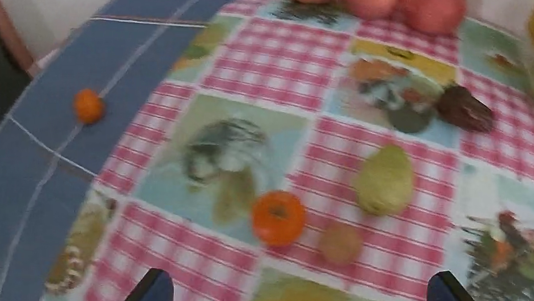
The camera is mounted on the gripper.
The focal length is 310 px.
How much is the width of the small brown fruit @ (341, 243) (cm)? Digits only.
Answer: 2.7
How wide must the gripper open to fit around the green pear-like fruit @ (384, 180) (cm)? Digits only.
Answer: 4.2
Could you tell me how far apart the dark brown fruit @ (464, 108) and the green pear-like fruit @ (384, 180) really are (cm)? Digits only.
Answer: 10.2
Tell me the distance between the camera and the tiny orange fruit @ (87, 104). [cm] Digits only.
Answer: 25.2
